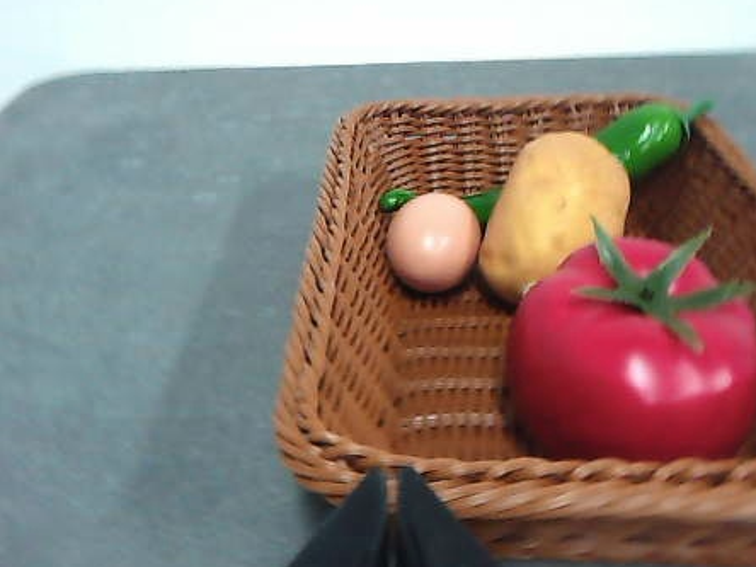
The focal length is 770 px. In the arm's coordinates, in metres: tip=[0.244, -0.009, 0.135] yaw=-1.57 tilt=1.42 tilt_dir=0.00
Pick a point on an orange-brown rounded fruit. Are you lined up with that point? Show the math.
Orange-brown rounded fruit: at (552, 211)
Going straight down, the gripper lands: below the image
Gap right in the image ≈ 0.065 m
Gap up in the image ≈ 0.199 m
Image right, in the arm's axes = (cos(yaw), sin(yaw)) = (cos(-1.57), sin(-1.57)) = (0.001, -1.000)
Image up, in the arm's axes = (-sin(yaw), cos(yaw)) = (1.000, 0.001)
Move = gap right × image right + gap up × image up = 0.065 × (0.001, -1.000) + 0.199 × (1.000, 0.001) = (0.199, -0.065) m
Goal = tip + move = (0.244, -0.009) + (0.199, -0.065) = (0.443, -0.074) m
Distance to move = √(0.199² + (-0.065)²) = 0.209 m
Lined up (within 0.02 m)? 0.209 ≥ 0.02, so no
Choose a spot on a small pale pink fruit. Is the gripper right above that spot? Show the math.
Small pale pink fruit: at (433, 242)
Going straight down, the gripper lands: below the image
Gap right in the image ≈ 0.019 m
Gap up in the image ≈ 0.215 m
Image right, in the arm's axes = (cos(yaw), sin(yaw)) = (cos(-1.57), sin(-1.57)) = (0.001, -1.000)
Image up, in the arm's axes = (-sin(yaw), cos(yaw)) = (1.000, 0.001)
Move = gap right × image right + gap up × image up = 0.019 × (0.001, -1.000) + 0.215 × (1.000, 0.001) = (0.215, -0.019) m
Goal = tip + move = (0.244, -0.009) + (0.215, -0.019) = (0.459, -0.028) m
Distance to move = √(0.215² + (-0.019)²) = 0.216 m
Lined up (within 0.02 m)? 0.216 ≥ 0.02, so no
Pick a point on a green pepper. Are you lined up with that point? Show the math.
Green pepper: at (641, 137)
Going straight down, the gripper lands: below the image
Gap right in the image ≈ 0.124 m
Gap up in the image ≈ 0.285 m
Image right, in the arm's axes = (cos(yaw), sin(yaw)) = (cos(-1.57), sin(-1.57)) = (0.001, -1.000)
Image up, in the arm's axes = (-sin(yaw), cos(yaw)) = (1.000, 0.001)
Move = gap right × image right + gap up × image up = 0.124 × (0.001, -1.000) + 0.285 × (1.000, 0.001) = (0.285, -0.124) m
Goal = tip + move = (0.244, -0.009) + (0.285, -0.124) = (0.529, -0.133) m
Distance to move = √(0.285² + (-0.124)²) = 0.311 m
Lined up (within 0.02 m)? 0.311 ≥ 0.02, so no
